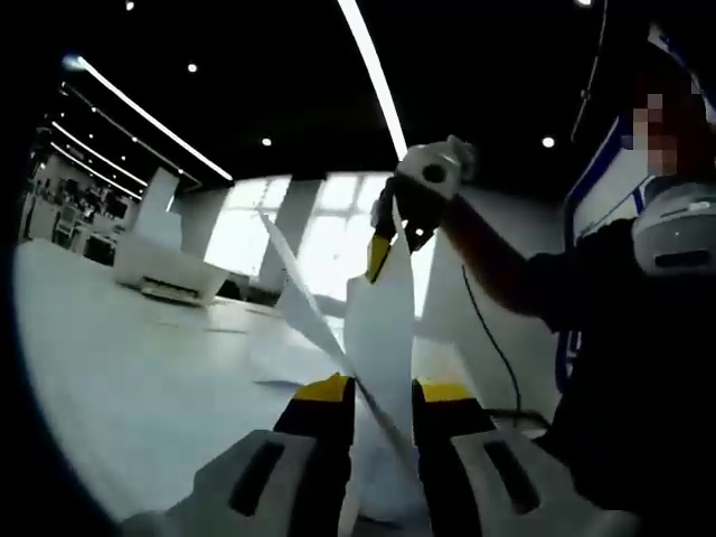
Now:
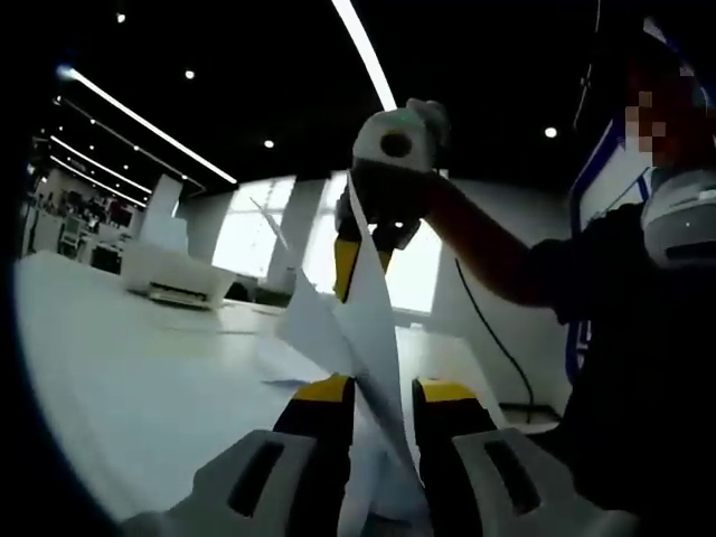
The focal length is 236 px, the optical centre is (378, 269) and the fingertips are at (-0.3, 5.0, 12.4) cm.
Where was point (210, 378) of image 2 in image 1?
[200, 376]
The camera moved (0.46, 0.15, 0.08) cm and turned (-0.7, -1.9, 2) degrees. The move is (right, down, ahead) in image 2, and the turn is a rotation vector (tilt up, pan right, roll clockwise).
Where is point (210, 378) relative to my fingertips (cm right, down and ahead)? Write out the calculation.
Same point in image 1: (200, 376)
Lens distortion: too large to triangulate
Depth ≈ 21.7 cm
Right of the camera ≈ -21.1 cm
Down from the camera ≈ 13.7 cm
From the fingertips = (right, down, depth) - fingertips = (-21.1, 13.7, 21.7) - (-0.3, 5.0, 12.4) = (-20.8, 8.7, 9.3) cm
Between the fingers? no
